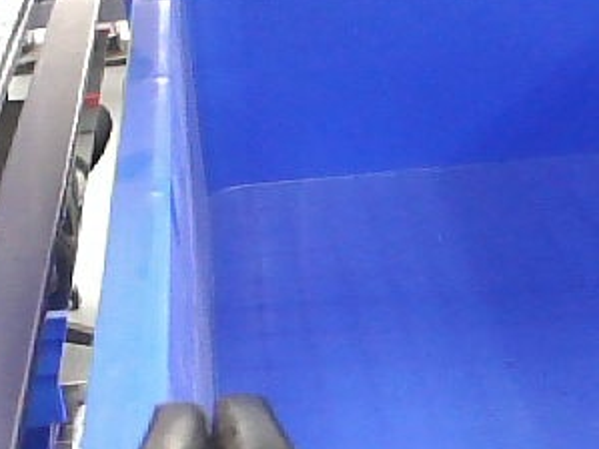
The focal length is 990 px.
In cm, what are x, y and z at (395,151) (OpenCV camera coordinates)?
(5.2, -3.9, 54.4)

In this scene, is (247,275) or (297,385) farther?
(247,275)

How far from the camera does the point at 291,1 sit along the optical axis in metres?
0.49

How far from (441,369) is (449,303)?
0.04 meters

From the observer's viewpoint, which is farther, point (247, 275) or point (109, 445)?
point (247, 275)

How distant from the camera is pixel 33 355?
459 mm

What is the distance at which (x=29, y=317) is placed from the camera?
478mm

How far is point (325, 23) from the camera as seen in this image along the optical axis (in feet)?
1.63

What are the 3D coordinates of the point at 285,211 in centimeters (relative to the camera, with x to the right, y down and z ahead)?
(-0.7, -0.7, 52.6)

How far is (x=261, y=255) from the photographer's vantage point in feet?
1.62

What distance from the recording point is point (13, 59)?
89.2cm

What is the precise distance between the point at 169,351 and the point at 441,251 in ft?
0.97

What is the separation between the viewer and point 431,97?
0.53m

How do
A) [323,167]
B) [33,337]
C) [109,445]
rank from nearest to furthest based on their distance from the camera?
[109,445]
[33,337]
[323,167]

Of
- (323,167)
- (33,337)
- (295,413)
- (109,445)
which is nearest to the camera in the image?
(109,445)

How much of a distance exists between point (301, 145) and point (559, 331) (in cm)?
17.0

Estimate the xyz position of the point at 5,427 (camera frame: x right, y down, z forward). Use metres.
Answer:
(-0.122, 0.085, 0.404)

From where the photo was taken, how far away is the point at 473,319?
0.45m

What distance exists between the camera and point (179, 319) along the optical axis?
0.786 feet

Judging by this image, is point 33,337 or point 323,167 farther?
point 323,167

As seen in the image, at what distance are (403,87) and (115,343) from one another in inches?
13.62

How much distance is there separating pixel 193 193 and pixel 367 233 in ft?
0.47

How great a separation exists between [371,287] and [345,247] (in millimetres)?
33
